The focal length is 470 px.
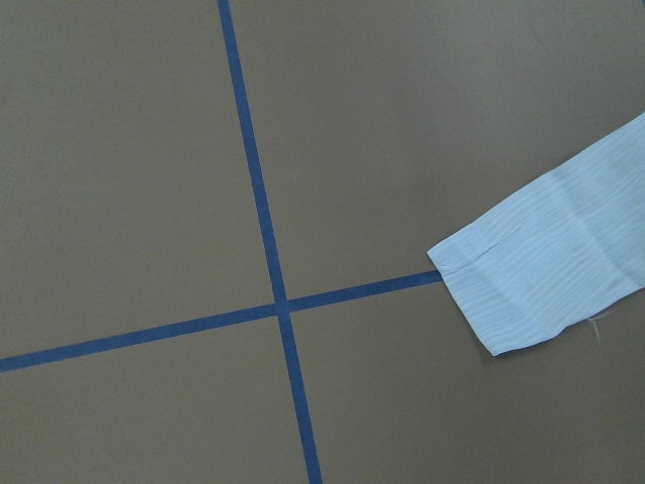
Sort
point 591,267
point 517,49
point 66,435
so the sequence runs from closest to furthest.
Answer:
point 66,435 → point 591,267 → point 517,49

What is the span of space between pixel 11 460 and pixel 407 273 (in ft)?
1.105

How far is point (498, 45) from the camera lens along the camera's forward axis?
431 mm

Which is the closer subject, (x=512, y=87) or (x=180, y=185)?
(x=180, y=185)

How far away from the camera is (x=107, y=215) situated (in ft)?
1.259

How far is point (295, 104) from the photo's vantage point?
0.410 m

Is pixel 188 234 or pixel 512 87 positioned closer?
pixel 188 234

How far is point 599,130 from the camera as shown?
1.388ft

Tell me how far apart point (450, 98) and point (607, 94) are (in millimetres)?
147

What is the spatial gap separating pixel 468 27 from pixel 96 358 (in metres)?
0.429

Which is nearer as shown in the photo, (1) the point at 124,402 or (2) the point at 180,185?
(1) the point at 124,402

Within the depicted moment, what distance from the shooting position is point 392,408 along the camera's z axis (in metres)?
0.372

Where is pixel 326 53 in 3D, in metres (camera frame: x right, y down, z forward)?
(0.003, -0.171, 0.419)

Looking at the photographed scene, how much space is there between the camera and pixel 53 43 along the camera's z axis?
0.405 m

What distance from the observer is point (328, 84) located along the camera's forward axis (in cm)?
41.4

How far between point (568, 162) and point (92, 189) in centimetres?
40.9

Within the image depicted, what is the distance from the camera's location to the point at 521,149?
41.5 centimetres

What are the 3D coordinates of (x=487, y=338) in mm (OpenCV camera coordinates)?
(134, 77, 384)

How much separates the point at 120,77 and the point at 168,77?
4.1cm

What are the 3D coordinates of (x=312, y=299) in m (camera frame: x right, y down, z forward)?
(-0.008, 0.045, 0.383)

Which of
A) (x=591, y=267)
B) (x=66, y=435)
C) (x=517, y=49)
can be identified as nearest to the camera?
(x=66, y=435)

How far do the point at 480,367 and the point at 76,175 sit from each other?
0.368 m

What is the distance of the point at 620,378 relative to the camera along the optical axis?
0.387m
